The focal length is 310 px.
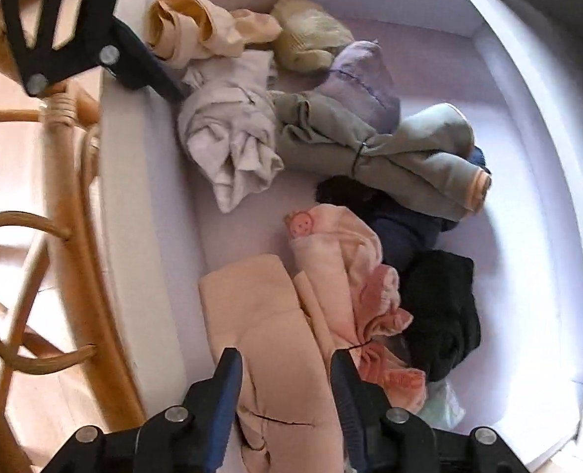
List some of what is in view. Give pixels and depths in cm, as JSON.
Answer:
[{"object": "peach cloth", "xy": [261, 307], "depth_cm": 17.2}, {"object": "drawer", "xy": [539, 208], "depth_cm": 26.8}, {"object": "pink garment", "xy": [340, 248], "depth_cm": 18.5}]

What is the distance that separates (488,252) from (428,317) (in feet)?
0.372

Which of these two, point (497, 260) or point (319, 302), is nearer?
point (319, 302)

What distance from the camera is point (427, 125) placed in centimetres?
18.7

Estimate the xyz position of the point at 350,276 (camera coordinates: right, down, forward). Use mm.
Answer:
(36, 24, 183)

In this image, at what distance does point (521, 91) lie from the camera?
0.880 feet

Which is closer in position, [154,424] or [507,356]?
[154,424]

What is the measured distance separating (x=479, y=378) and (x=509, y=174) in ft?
0.708

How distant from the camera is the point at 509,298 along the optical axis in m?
0.242

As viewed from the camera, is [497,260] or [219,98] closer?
[219,98]

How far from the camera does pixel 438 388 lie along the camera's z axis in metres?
0.197

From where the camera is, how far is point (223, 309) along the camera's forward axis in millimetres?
172

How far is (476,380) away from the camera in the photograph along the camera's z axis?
225 millimetres

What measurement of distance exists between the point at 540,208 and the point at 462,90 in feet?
0.527

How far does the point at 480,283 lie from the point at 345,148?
171 mm

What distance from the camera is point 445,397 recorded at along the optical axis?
7.63 inches

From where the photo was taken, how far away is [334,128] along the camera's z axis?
0.631ft

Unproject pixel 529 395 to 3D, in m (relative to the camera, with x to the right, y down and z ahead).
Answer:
(0.269, 0.166, 0.229)
